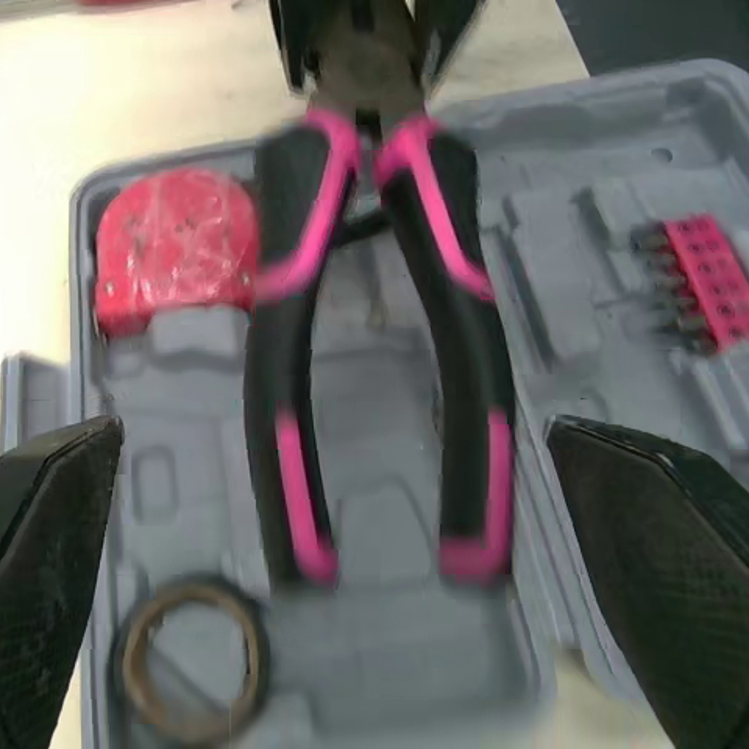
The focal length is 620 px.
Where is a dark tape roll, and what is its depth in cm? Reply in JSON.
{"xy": [234, 721], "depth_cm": 16.0}
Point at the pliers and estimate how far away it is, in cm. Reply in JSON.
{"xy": [369, 92], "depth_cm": 14.1}
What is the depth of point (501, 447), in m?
0.11
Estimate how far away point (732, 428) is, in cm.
17.4
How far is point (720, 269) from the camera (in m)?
0.19
